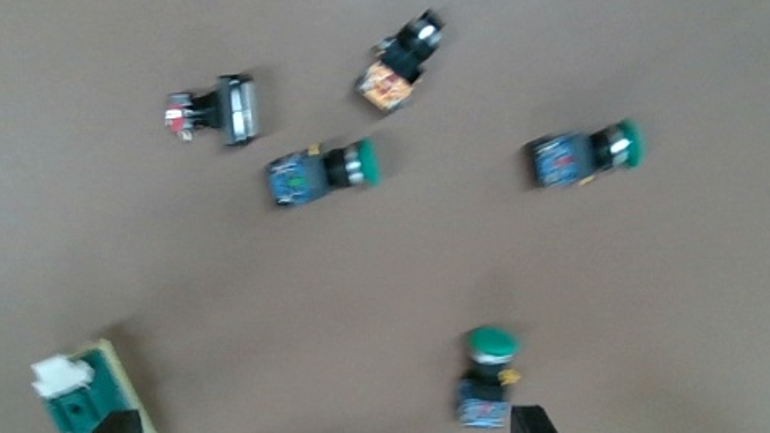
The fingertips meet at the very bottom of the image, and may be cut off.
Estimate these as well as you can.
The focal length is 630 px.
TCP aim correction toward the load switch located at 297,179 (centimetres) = left by 3.8, up by 3.4
